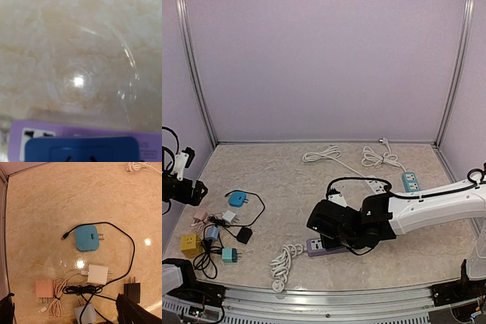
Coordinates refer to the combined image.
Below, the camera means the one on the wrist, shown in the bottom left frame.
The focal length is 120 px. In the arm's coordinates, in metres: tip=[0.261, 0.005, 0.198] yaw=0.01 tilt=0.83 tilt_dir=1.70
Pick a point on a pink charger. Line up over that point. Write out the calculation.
Pink charger: at (44, 288)
Going straight down, the gripper lands at: (74, 294)
Gap right in the picture ≈ -0.067 m
Gap up in the picture ≈ 0.013 m
Picture right, in the arm's axes = (cos(yaw), sin(yaw)) = (cos(0.01), sin(0.01)) = (1.000, 0.010)
Picture up, in the arm's axes = (-sin(yaw), cos(yaw)) = (-0.010, 1.000)
Move = gap right × picture right + gap up × picture up = -0.067 × (1.000, 0.010) + 0.013 × (-0.010, 1.000) = (-0.067, 0.012) m
New position = tip + move = (0.261, 0.005) + (-0.067, 0.012) = (0.194, 0.017) m
Distance to move = √((-0.067)² + 0.012²) = 0.068 m
Lined up before moving (within 0.02 m)? 0.068 ≥ 0.02, so no
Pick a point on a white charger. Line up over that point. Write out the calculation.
White charger: at (97, 274)
Going straight down, the gripper lands at: (74, 294)
Gap right in the picture ≈ 0.051 m
Gap up in the picture ≈ 0.039 m
Picture right, in the arm's axes = (cos(yaw), sin(yaw)) = (cos(0.01), sin(0.01)) = (1.000, 0.010)
Picture up, in the arm's axes = (-sin(yaw), cos(yaw)) = (-0.010, 1.000)
Move = gap right × picture right + gap up × picture up = 0.051 × (1.000, 0.010) + 0.039 × (-0.010, 1.000) = (0.051, 0.040) m
New position = tip + move = (0.261, 0.005) + (0.051, 0.040) = (0.312, 0.045) m
Distance to move = √(0.051² + 0.040²) = 0.065 m
Lined up before moving (within 0.02 m)? 0.065 ≥ 0.02, so no
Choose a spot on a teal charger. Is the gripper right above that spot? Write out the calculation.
Teal charger: at (86, 238)
Going straight down, the gripper lands at: (74, 294)
Gap right in the picture ≈ 0.034 m
Gap up in the picture ≈ 0.131 m
Picture right, in the arm's axes = (cos(yaw), sin(yaw)) = (cos(0.01), sin(0.01)) = (1.000, 0.010)
Picture up, in the arm's axes = (-sin(yaw), cos(yaw)) = (-0.010, 1.000)
Move = gap right × picture right + gap up × picture up = 0.034 × (1.000, 0.010) + 0.131 × (-0.010, 1.000) = (0.033, 0.131) m
New position = tip + move = (0.261, 0.005) + (0.033, 0.131) = (0.294, 0.136) m
Distance to move = √(0.033² + 0.131²) = 0.135 m
Lined up (within 0.02 m)? 0.135 ≥ 0.02, so no
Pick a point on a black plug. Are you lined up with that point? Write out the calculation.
Black plug: at (132, 288)
Going straight down, the gripper lands at: (74, 294)
Gap right in the picture ≈ 0.131 m
Gap up in the picture ≈ 0.000 m
Picture right, in the arm's axes = (cos(yaw), sin(yaw)) = (cos(0.01), sin(0.01)) = (1.000, 0.010)
Picture up, in the arm's axes = (-sin(yaw), cos(yaw)) = (-0.010, 1.000)
Move = gap right × picture right + gap up × picture up = 0.131 × (1.000, 0.010) + 0.000 × (-0.010, 1.000) = (0.131, 0.001) m
New position = tip + move = (0.261, 0.005) + (0.131, 0.001) = (0.392, 0.006) m
Distance to move = √(0.131² + 0.001²) = 0.131 m
Lined up (within 0.02 m)? 0.131 ≥ 0.02, so no
